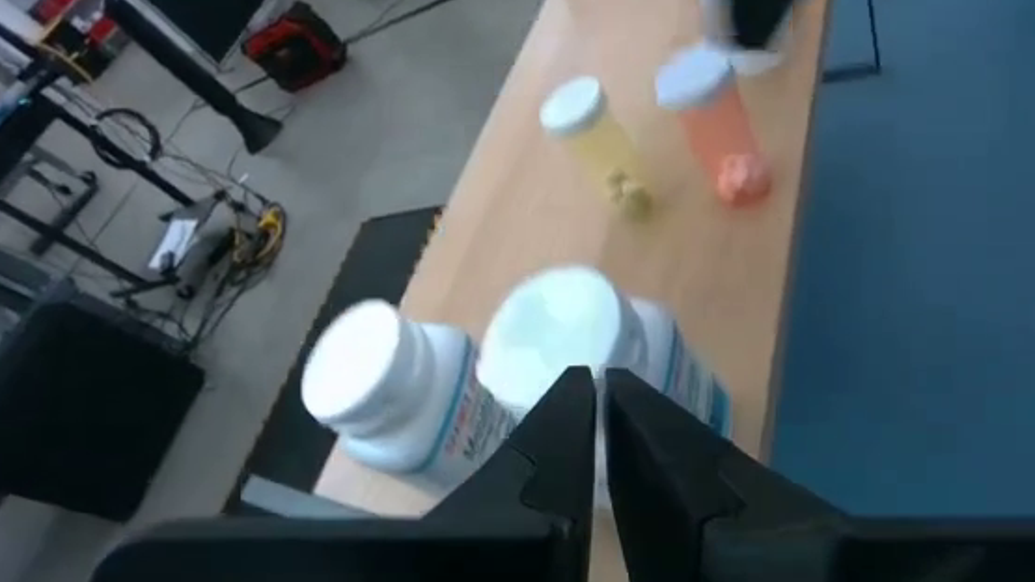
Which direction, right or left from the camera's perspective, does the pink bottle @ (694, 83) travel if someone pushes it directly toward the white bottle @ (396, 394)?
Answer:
Left
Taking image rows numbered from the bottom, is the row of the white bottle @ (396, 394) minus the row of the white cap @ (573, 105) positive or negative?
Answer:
Negative
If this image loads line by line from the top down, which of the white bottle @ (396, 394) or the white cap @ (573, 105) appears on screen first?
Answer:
The white cap
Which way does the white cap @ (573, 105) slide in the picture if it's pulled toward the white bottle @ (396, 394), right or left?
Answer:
Left
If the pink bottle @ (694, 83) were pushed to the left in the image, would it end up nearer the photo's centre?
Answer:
Yes
